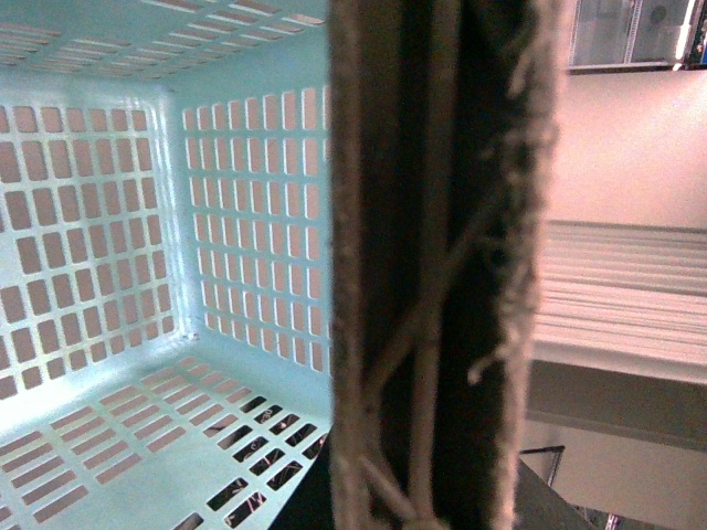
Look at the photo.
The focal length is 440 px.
(1) Does the camera see the spot at 296,163 at a greater distance than the basket at 167,221?
Options: Yes | No
Solution: No
(2) Does the spot at 190,170 sit beyond the 40 centimetres mark from the camera?
Options: Yes | No
Solution: No
(3) Can you measure the basket at 167,221 to the spot at 29,241?
Options: 9.0 centimetres | 4.7 centimetres | 17.4 centimetres
Solution: 9.0 centimetres
